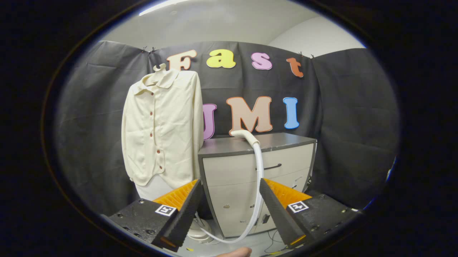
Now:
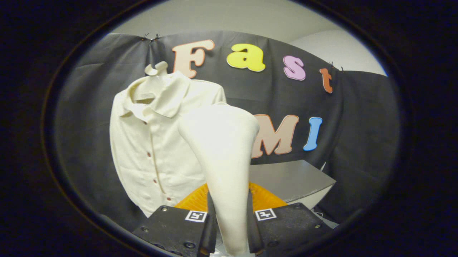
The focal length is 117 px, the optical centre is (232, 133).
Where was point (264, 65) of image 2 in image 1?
[234, 63]
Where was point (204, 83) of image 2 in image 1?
[187, 71]
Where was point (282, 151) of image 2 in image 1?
[263, 128]
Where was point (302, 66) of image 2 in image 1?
[268, 59]
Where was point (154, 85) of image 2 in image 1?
[158, 76]
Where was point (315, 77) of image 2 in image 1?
[282, 65]
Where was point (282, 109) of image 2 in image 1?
[254, 92]
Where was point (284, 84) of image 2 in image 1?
[254, 74]
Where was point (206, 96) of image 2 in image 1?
[187, 76]
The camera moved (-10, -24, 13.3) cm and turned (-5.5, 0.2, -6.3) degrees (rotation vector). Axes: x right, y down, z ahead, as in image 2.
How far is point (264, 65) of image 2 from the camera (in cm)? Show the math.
Match in image 1: (234, 63)
Lens distortion: too large to triangulate
Depth by eye ≈ 58.5 cm
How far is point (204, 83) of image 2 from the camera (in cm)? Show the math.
Match in image 1: (187, 71)
Lens distortion: too large to triangulate
Depth by eye ≈ 27.7 cm
